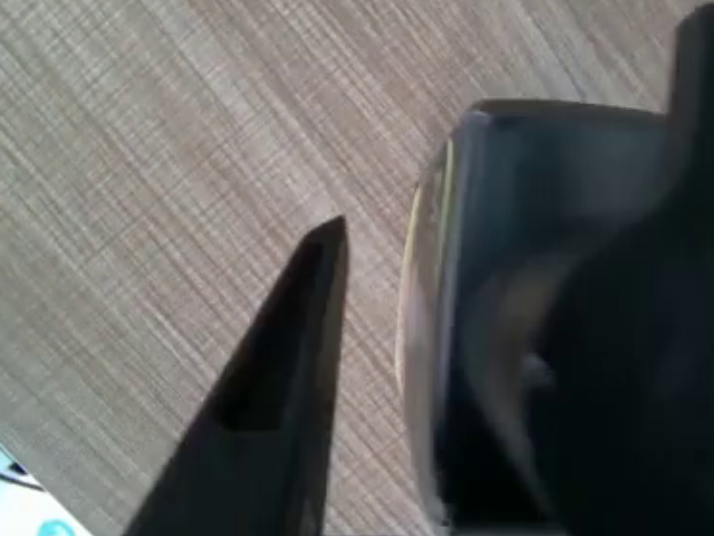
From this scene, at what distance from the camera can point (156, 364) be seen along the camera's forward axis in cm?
19.6

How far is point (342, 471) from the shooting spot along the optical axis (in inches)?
7.70

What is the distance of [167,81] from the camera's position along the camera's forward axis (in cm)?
18.2

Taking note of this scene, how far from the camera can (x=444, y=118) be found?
0.577ft

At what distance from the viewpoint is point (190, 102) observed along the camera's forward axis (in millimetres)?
182

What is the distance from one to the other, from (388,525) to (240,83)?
139 millimetres

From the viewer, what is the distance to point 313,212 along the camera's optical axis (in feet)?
0.60

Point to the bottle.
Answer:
(590,312)

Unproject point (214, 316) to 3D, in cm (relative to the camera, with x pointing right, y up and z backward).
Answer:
(-4.1, -1.4, -19.2)

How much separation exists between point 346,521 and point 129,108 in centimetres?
13.8

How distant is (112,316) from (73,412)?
0.03 m

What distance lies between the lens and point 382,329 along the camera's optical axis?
0.19 metres

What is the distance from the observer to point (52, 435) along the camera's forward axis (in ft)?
0.67

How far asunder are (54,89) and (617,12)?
15.7 cm

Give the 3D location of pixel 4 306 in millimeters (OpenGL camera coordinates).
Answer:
(-102, -11, -198)
